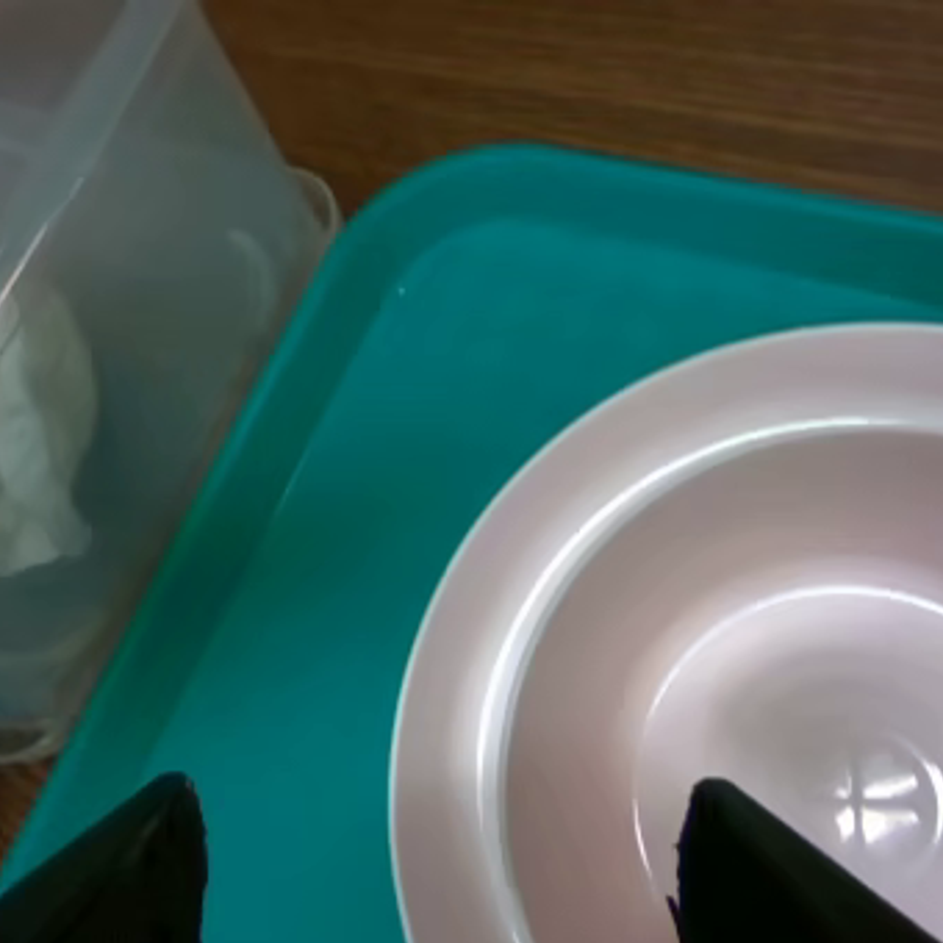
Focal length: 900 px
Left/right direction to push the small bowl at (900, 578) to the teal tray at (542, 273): left.
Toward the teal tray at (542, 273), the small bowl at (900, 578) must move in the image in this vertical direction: up.
